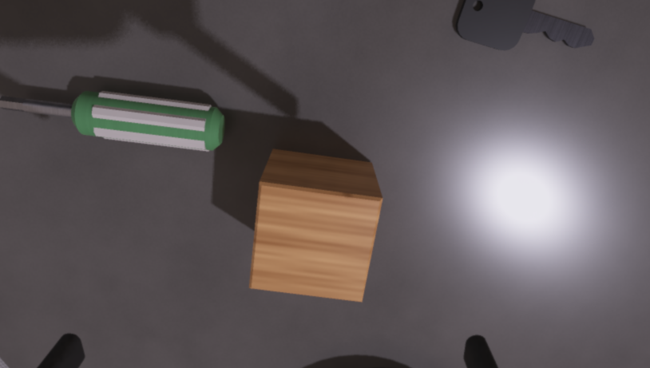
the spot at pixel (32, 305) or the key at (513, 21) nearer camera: The key at (513, 21)
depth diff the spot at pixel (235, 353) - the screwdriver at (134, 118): 6.3 centimetres
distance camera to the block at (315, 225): 16.7 centimetres
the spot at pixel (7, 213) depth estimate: 21.5 centimetres
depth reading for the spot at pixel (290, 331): 23.8 centimetres
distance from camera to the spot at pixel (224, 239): 21.9 centimetres
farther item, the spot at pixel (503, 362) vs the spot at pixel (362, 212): The spot at pixel (503, 362)
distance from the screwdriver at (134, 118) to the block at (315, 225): 8.3 centimetres
